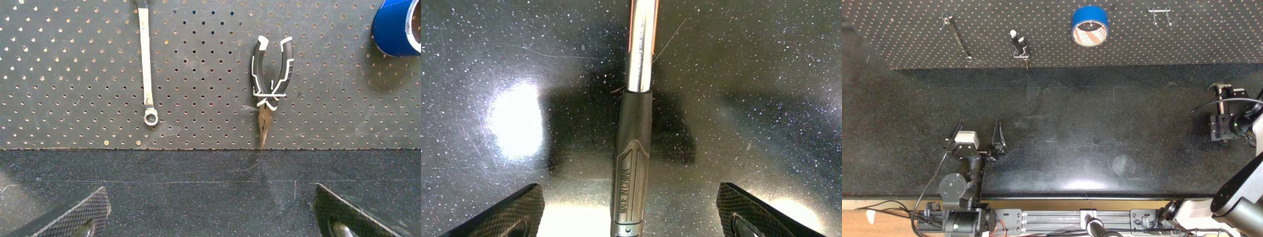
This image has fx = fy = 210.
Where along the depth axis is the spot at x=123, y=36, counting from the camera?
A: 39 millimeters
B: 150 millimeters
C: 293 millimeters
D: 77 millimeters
C
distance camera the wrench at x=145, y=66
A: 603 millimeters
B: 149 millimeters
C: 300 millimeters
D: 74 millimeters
C
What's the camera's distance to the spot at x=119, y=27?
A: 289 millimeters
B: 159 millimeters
A
